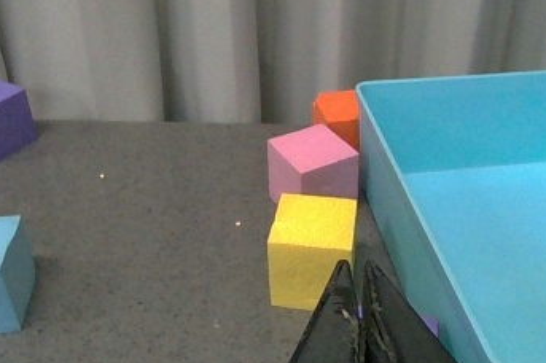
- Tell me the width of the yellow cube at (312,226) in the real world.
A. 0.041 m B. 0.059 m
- B
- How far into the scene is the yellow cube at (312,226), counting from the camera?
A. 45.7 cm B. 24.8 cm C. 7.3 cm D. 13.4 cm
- A
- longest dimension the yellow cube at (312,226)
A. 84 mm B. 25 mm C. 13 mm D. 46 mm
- A
